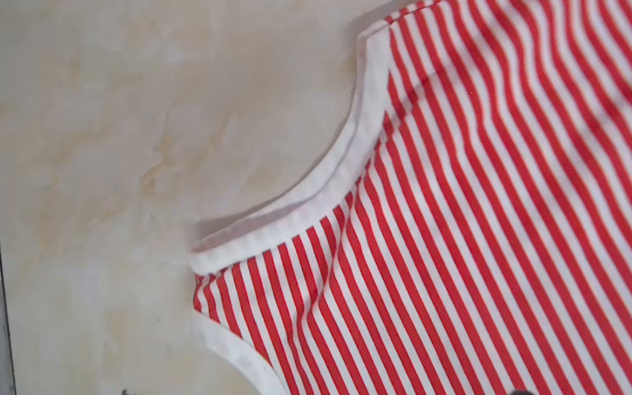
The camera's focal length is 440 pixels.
* **the surface at (x=22, y=373) depth from viewpoint:** 298 mm
* **direct distance the surface at (x=125, y=197)–the surface at (x=229, y=373):** 123 mm
* **the surface at (x=229, y=373) z distance from camera:** 256 mm
* **front-most of the surface at (x=400, y=384), the surface at (x=125, y=197):** the surface at (x=400, y=384)
* **3D distance between the surface at (x=197, y=235) and the surface at (x=22, y=373):** 156 mm
* **the surface at (x=253, y=352) depth value:** 251 mm
* **the surface at (x=210, y=44) depth (from camera):** 273 mm
